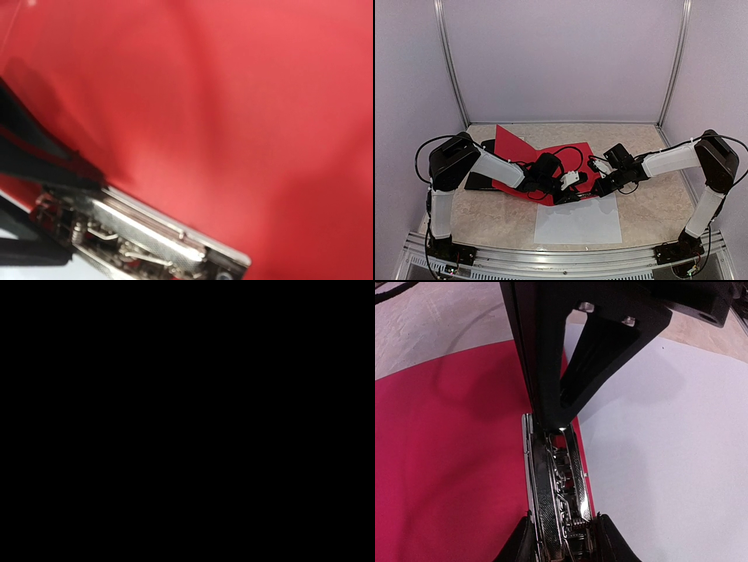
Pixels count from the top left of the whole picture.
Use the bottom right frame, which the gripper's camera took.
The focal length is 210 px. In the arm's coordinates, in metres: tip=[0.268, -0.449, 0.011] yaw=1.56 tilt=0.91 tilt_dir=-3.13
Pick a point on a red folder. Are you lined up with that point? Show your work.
Red folder: at (445, 446)
Spot straight below the gripper: (564, 524)
Error right in the picture ~ -0.074 m
Error up in the picture ~ 0.042 m
Picture right, in the arm's axes = (cos(yaw), sin(yaw)) = (cos(1.56), sin(1.56)) = (0.011, 1.000)
Picture up, in the arm's axes = (-sin(yaw), cos(yaw)) = (-1.000, 0.011)
Move = error right * picture right + error up * picture up = -0.074 * (0.011, 1.000) + 0.042 * (-1.000, 0.011) = (-0.043, -0.074) m
Target = tip + move = (0.268, -0.449) + (-0.043, -0.074) = (0.225, -0.523) m
Distance to move = sqrt((-0.043)**2 + (-0.074)**2) = 0.086 m
Lined up (within 0.02 m)? 0.086 >= 0.02, so no
